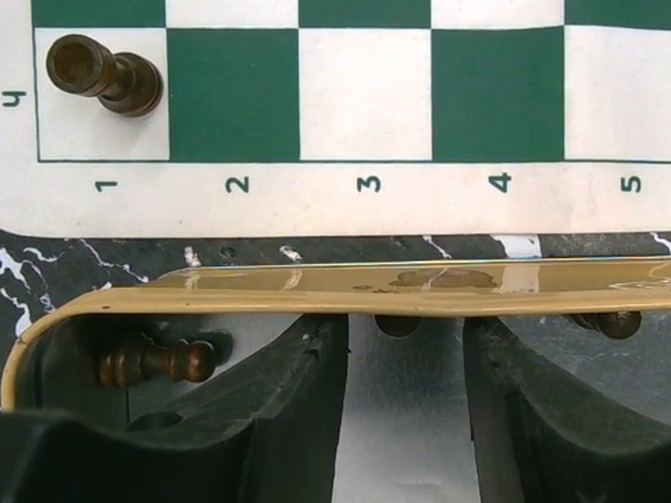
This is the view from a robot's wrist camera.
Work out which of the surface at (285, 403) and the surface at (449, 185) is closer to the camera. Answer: the surface at (285, 403)
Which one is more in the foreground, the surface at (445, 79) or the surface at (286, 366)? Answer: the surface at (286, 366)
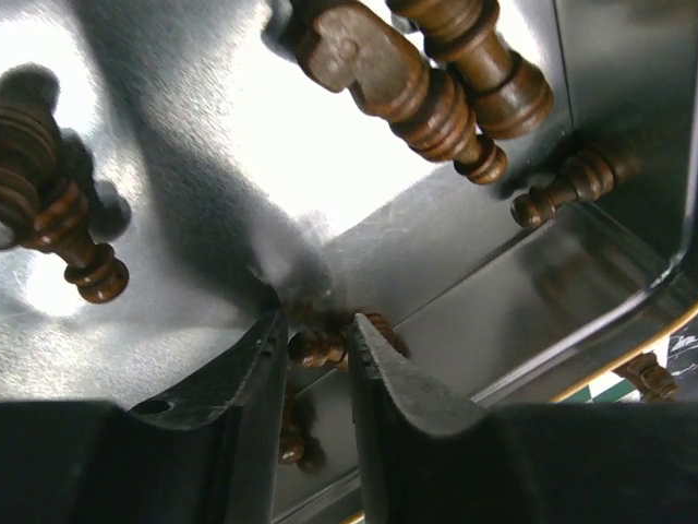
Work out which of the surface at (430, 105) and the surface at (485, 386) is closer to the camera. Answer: the surface at (430, 105)
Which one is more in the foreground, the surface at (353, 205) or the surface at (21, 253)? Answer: the surface at (21, 253)
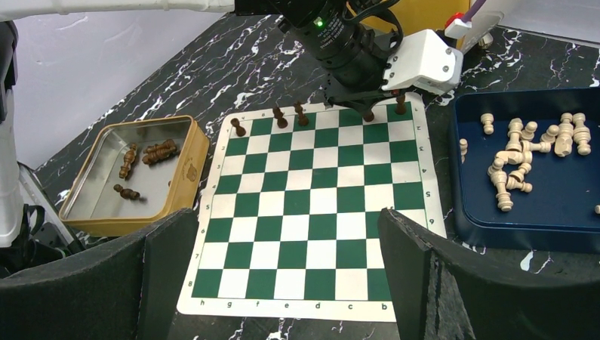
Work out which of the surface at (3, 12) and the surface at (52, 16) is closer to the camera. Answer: the surface at (3, 12)
